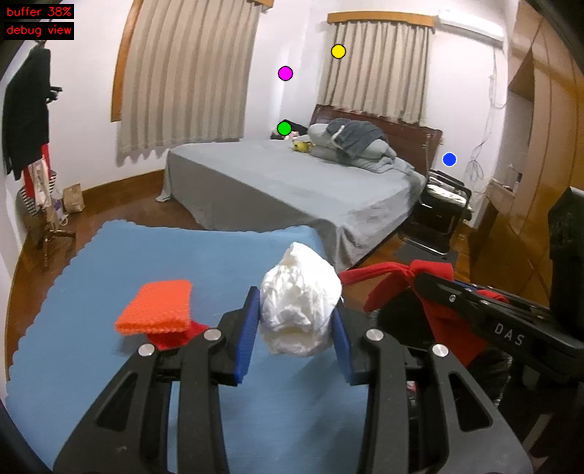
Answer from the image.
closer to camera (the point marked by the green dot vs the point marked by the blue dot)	The point marked by the blue dot
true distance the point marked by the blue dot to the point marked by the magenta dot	8 ft
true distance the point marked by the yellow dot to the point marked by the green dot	5 ft
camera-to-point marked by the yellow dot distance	7 ft
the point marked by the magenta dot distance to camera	9 ft
